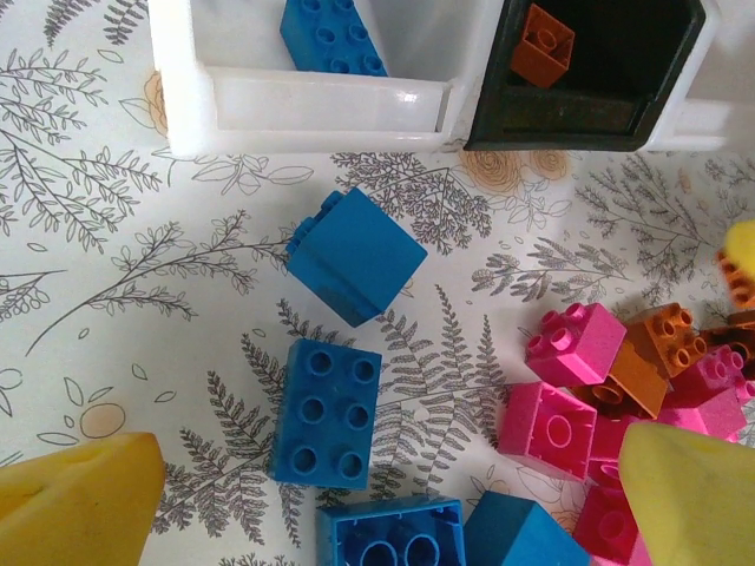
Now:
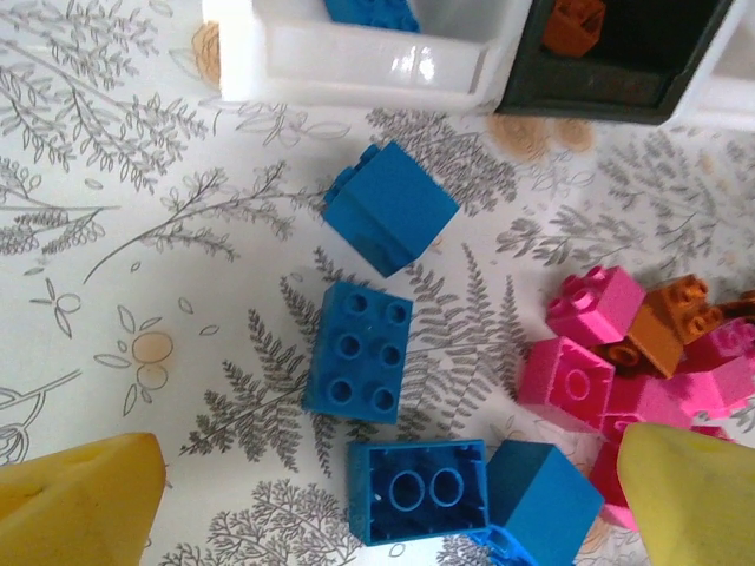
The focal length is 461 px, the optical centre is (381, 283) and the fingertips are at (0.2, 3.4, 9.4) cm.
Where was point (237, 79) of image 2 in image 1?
[185, 134]
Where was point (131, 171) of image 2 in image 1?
[78, 231]
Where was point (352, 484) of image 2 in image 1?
[322, 552]
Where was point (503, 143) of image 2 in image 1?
[475, 175]
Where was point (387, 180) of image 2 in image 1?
[348, 230]
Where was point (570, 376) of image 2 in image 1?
[550, 423]
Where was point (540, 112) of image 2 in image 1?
[511, 146]
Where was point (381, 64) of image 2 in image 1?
[340, 109]
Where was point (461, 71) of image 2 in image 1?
[425, 111]
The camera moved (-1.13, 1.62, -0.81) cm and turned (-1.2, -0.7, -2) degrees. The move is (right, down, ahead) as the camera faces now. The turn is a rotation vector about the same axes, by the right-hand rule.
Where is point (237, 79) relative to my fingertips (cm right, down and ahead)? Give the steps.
Match in image 1: (185, 134)
Lens distortion: small
Corrected for the turn = (185, 134) rotated by (1.2, 0.7, 2) degrees = (196, 117)
Disparity in x = 196 - 237 = -41 px
Pixels from centre = 196 - 381 = -185 px
Depth = (focal length × move right - pixels from centre × move ahead) / disparity = (461 × (-1.13) - (-185) × (-0.81)) / (-41) = (-520.93 - 149.85) / (-41) = -670.78 / (-41) = 16.4 cm
Right of the camera = (x - centre x) × depth / focal length = (237 - 381) × 16.4 / 461 = -5.1 cm
Down from the camera = (y - centre y) × depth / focal length = (79 - 283) × 16.4 / 461 = -7.3 cm
From the fingertips = (right, down, depth) - fingertips = (-5.1, -7.3, 16.4) - (0.2, 3.4, 9.4) = (-5.3, -10.7, 7.0) cm
Would closing now pinch that exact spot? no
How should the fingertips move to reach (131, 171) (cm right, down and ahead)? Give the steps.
Match in image 1: (78, 231)
Lens distortion: small
Corrected for the turn = (78, 231) rotated by (1.2, 0.7, 2) degrees = (87, 211)
Disparity in x = 87 - 131 = -44 px
Pixels from centre = 87 - 381 = -294 px
Depth = (focal length × move right - pixels from centre × move ahead) / disparity = (461 × (-1.13) - (-294) × (-0.81)) / (-44) = (-520.93 - 238.14) / (-44) = -759.07 / (-44) = 17.3 cm
Right of the camera = (x - centre x) × depth / focal length = (131 - 381) × 17.3 / 461 = -9.4 cm
Down from the camera = (y - centre y) × depth / focal length = (171 - 283) × 17.3 / 461 = -4.2 cm
From the fingertips = (right, down, depth) - fingertips = (-9.4, -4.2, 17.3) - (0.2, 3.4, 9.4) = (-9.6, -7.6, 7.9) cm
Would closing now pinch that exact spot? no
